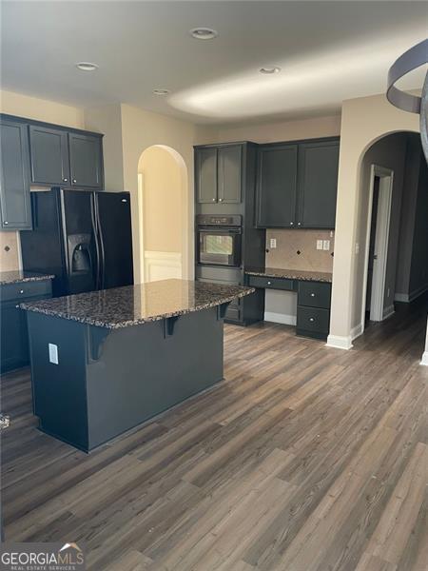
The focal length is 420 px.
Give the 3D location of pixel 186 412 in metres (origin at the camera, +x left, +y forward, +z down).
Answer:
(0.22, 3.36, 1.01)

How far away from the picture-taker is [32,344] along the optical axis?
301 centimetres

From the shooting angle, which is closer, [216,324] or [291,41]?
[291,41]

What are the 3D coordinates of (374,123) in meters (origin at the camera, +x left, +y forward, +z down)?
(-1.67, 4.39, -1.69)

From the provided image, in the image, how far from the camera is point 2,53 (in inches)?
125

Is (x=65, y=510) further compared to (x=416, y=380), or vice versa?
(x=416, y=380)

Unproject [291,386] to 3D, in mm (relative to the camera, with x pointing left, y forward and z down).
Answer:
(-707, 3852, 924)

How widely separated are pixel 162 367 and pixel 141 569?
1.56m

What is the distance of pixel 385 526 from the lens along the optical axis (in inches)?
84.2

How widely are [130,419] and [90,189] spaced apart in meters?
2.88

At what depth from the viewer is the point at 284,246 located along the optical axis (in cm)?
592

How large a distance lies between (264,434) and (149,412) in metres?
0.88

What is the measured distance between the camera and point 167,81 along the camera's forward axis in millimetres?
3883

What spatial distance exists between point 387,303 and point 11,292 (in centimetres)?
524

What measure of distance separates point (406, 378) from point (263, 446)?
1.94 metres

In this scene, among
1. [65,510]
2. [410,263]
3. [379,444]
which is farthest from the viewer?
[410,263]

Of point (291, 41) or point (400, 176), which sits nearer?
point (291, 41)

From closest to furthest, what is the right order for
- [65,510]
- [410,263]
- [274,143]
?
1. [65,510]
2. [274,143]
3. [410,263]

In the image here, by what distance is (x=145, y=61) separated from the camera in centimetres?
335

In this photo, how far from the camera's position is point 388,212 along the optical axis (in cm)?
588

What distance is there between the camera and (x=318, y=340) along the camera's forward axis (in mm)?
5227

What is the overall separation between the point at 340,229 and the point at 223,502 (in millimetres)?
3387

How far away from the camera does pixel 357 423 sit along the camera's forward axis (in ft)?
10.5
